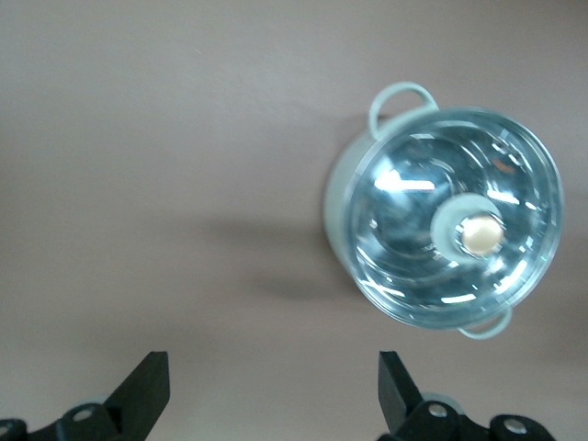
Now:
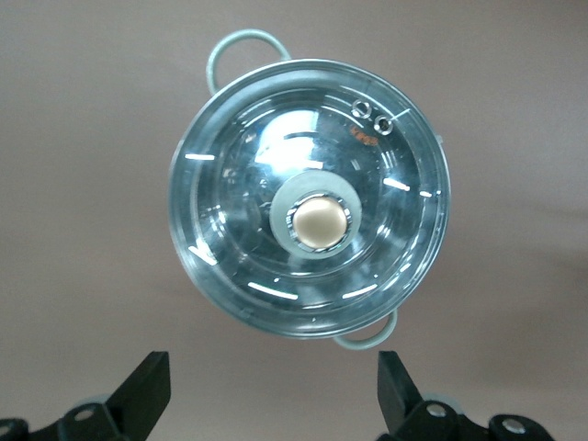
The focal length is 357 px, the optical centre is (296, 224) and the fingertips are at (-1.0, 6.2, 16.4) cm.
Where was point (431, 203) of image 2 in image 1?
[536, 214]
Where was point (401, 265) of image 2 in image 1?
[514, 267]
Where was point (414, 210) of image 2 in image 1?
[524, 220]
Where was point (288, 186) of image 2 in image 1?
[449, 206]
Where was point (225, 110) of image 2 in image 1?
[390, 145]
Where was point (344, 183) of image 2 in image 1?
[491, 203]
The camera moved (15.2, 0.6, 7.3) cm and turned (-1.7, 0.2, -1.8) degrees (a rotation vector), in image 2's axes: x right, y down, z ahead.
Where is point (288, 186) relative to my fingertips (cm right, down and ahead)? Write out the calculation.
In image 1: (449, 206)
Lens distortion: small
With the camera's turn undone = (449, 206) rotated by (1.7, -0.2, 1.8) degrees = (448, 200)
Disparity in x = 448 - 288 = 160 px
Pixels from centre = 448 - 296 = 152 px
Depth = (focal length * move right - pixels from centre * move ahead) / disparity = (357 * 15.2 - 152 * 7.3) / 160 = (5426.4 - 1109.6) / 160 = 4316.8 / 160 = 27.0 cm
Right of the camera = (x - centre x) * depth / focal length = (288 - 296) * 27.0 / 357 = -0.6 cm
Down from the camera = (y - centre y) * depth / focal length = (186 - 224) * 27.0 / 357 = -2.9 cm
Offset = (right, down, depth) - fingertips = (-0.6, -2.9, 27.0) - (-1.0, 6.2, 16.4) = (0.4, -9.1, 10.6) cm
If I closed now, would that point be between the fingertips? no
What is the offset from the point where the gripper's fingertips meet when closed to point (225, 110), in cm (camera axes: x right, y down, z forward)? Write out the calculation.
In image 1: (390, 145)
Lens distortion: small
With the camera's turn undone = (390, 145) rotated by (1.7, -0.2, 1.8) degrees = (392, 137)
Disparity in x = 392 - 225 = 167 px
Pixels from centre = 392 - 296 = 96 px
Depth = (focal length * move right - pixels from centre * move ahead) / disparity = (357 * 15.2 - 96 * 7.3) / 167 = (5426.4 - 700.8) / 167 = 4725.6 / 167 = 28.3 cm
Right of the camera = (x - centre x) * depth / focal length = (225 - 296) * 28.3 / 357 = -5.6 cm
Down from the camera = (y - centre y) * depth / focal length = (110 - 224) * 28.3 / 357 = -9.0 cm
Offset = (right, down, depth) - fingertips = (-5.6, -9.0, 28.3) - (-1.0, 6.2, 16.4) = (-4.6, -15.2, 11.9) cm
If I closed now, would that point be between the fingertips? no
